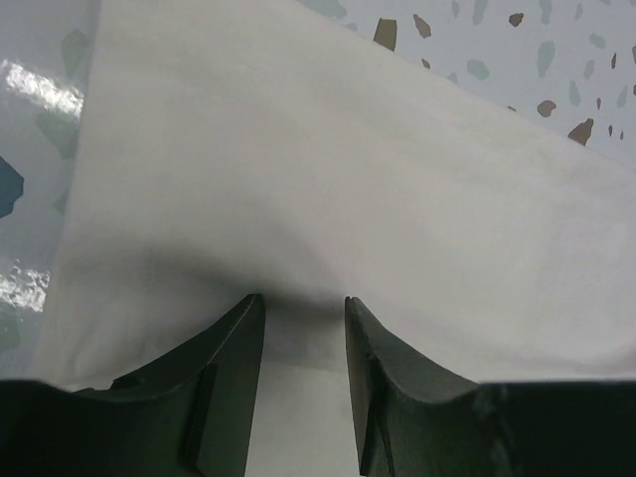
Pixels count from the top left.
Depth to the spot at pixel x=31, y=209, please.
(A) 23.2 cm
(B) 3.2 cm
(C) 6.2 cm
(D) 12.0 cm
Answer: D
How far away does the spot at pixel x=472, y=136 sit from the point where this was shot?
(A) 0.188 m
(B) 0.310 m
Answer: A
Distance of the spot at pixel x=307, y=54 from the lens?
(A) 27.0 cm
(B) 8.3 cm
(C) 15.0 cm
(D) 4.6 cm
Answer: C
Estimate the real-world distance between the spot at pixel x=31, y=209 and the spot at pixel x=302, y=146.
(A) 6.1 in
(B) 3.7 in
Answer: B
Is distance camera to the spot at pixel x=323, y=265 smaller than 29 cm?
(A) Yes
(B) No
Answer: A
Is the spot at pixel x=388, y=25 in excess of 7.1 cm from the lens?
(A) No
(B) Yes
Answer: B
